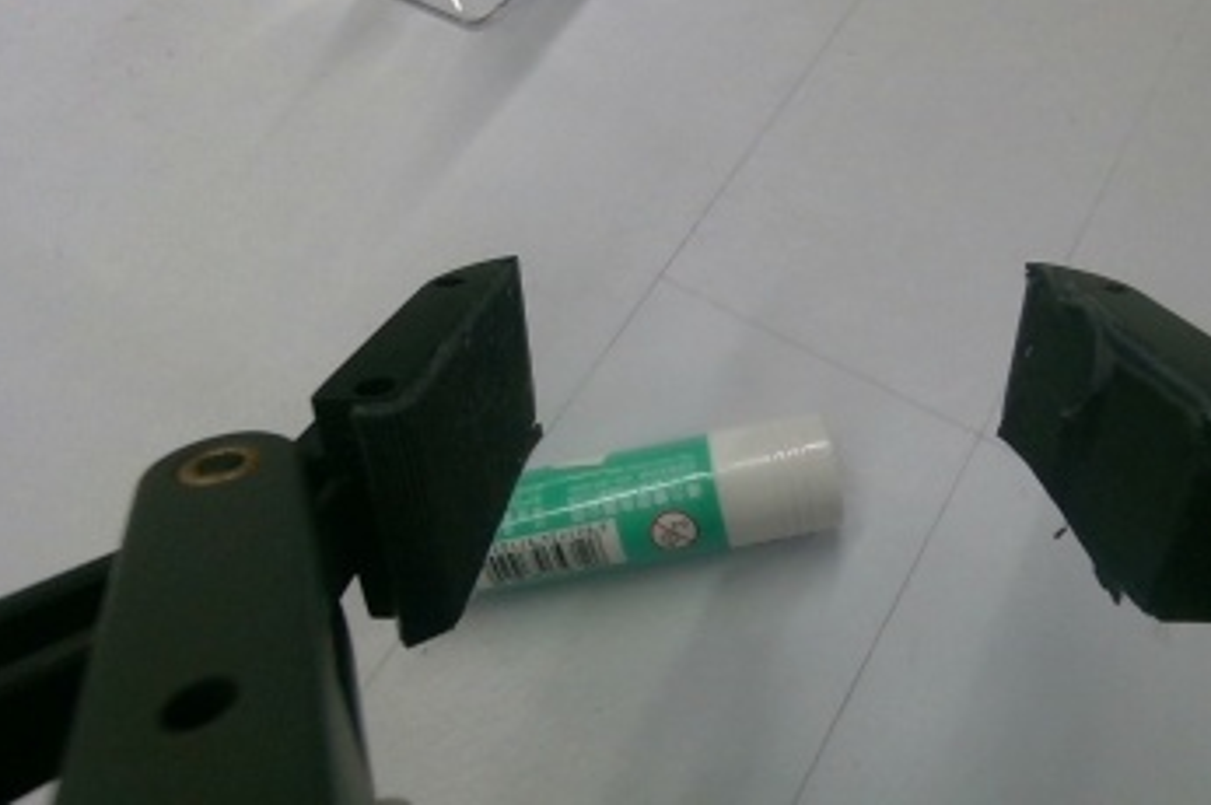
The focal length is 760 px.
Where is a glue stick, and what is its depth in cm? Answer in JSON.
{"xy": [708, 495], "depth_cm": 15.9}
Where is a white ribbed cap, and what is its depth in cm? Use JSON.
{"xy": [775, 467], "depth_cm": 16.2}
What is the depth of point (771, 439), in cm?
16.5
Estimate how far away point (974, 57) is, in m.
0.23
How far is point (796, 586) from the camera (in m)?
0.17
